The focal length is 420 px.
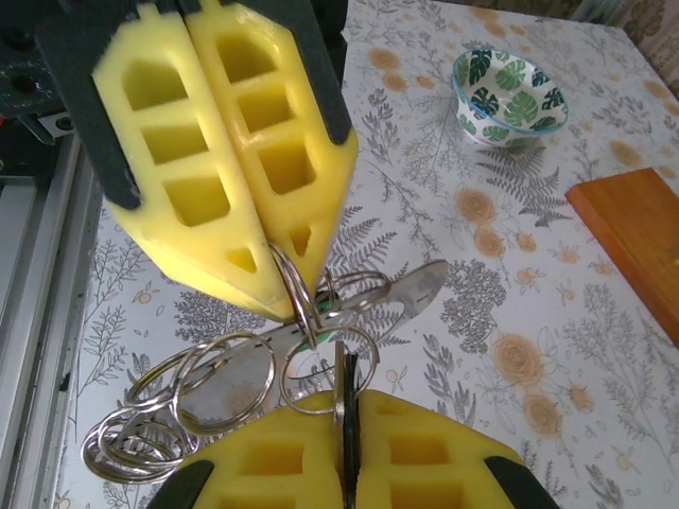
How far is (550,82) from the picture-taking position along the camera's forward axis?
0.431 m

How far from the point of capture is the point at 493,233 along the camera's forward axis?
0.380 m

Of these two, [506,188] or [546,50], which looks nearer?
[506,188]

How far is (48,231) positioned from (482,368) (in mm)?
334

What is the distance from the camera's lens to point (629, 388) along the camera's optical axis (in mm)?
327

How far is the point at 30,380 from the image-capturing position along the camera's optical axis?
0.823 feet

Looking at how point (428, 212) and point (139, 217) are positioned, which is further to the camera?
point (428, 212)

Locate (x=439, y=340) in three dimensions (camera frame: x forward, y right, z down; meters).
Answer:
(0.314, 0.074, 0.066)

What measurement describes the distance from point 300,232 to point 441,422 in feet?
0.150

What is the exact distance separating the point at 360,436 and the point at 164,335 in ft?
0.785

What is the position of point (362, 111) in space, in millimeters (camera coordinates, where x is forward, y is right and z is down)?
(427, 20, -147)

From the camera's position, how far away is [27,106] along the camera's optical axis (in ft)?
0.346

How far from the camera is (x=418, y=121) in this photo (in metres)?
0.437

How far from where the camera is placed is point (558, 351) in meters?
0.331

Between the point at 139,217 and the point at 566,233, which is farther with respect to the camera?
the point at 566,233

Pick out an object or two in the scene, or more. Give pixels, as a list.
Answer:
- silver key (408, 288)

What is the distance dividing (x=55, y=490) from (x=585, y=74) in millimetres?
700

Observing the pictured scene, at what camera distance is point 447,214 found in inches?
14.94
